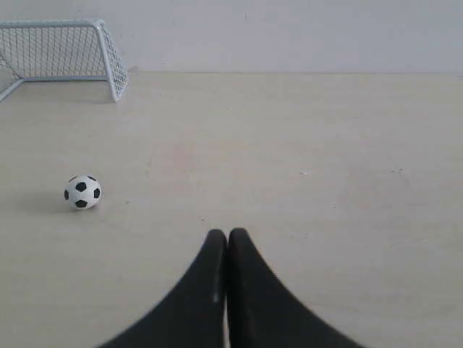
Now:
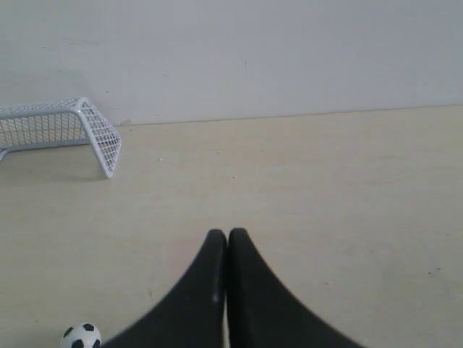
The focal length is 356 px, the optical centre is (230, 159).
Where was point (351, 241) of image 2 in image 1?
[326, 151]
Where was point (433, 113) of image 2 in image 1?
[409, 77]
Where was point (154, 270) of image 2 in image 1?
[151, 160]
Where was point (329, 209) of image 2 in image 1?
[309, 131]
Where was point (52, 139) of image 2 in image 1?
[66, 72]
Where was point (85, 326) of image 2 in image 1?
[88, 176]
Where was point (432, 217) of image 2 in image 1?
[398, 139]
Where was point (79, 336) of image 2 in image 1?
[83, 180]
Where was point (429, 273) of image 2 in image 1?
[391, 172]
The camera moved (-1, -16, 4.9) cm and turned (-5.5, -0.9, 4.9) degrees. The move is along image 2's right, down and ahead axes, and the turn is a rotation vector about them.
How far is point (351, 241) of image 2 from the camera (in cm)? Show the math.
In image 1: (326, 151)
Lens distortion: small
With the camera's turn undone = (326, 151) rotated by (5.5, 0.9, -4.9) degrees = (330, 108)
Parallax in y = 108 - 241 = -133 px
Pixels from centre = 108 - 159 = -51 px
Depth = (focal length * move down - pixels from centre * move ahead) / parallax = (356 * (-16) - (-51) * 4.9) / (-133) = (-5696 - (-249.9)) / (-133) = -5446.1 / (-133) = 40.9 cm
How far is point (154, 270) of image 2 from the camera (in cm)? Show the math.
In image 1: (151, 160)
Lens distortion: small
With the camera's turn undone = (151, 160) rotated by (5.5, 0.9, -4.9) degrees = (155, 132)
Parallax in y = 132 - 270 = -138 px
Pixels from centre = 132 - 159 = -27 px
Depth = (focal length * move down - pixels from centre * move ahead) / parallax = (356 * (-16) - (-27) * 4.9) / (-138) = (-5696 - (-132.3)) / (-138) = -5563.7 / (-138) = 40.3 cm
